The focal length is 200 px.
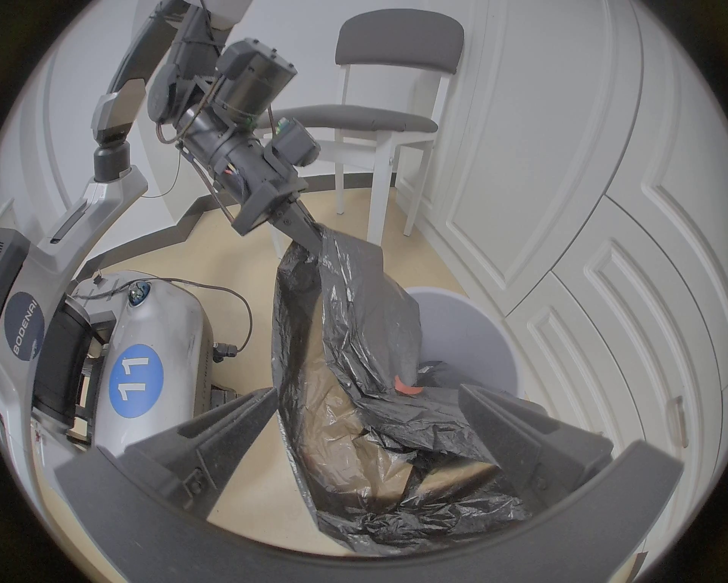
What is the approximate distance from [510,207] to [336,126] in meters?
0.403

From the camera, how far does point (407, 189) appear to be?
0.814m

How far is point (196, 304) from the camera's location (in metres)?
0.253

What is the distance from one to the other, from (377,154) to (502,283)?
419 mm

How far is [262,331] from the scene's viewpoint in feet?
1.573

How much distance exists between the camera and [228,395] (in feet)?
0.886

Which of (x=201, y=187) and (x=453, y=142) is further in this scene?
(x=201, y=187)

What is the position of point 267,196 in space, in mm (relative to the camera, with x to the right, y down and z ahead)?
(-71, -70, 128)

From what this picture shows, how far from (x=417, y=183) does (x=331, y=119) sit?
0.463 meters

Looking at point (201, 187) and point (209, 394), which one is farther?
point (201, 187)

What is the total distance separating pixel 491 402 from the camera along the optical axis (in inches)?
2.59

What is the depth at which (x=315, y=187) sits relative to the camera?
3.229ft

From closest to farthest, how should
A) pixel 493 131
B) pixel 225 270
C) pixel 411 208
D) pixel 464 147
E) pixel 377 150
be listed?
1. pixel 377 150
2. pixel 493 131
3. pixel 464 147
4. pixel 225 270
5. pixel 411 208

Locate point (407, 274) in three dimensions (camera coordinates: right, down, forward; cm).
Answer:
(14.6, -5.8, 64.4)

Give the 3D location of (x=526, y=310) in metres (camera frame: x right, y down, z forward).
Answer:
(0.376, 0.042, 0.374)

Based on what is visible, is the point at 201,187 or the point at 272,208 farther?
the point at 201,187

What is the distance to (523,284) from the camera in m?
0.376

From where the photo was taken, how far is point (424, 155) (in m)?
0.530

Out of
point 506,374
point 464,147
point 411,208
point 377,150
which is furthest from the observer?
point 411,208

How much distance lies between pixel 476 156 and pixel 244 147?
21.58 inches

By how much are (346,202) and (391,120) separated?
747mm

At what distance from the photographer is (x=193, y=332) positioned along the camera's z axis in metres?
0.226

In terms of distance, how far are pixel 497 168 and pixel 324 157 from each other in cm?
40.1
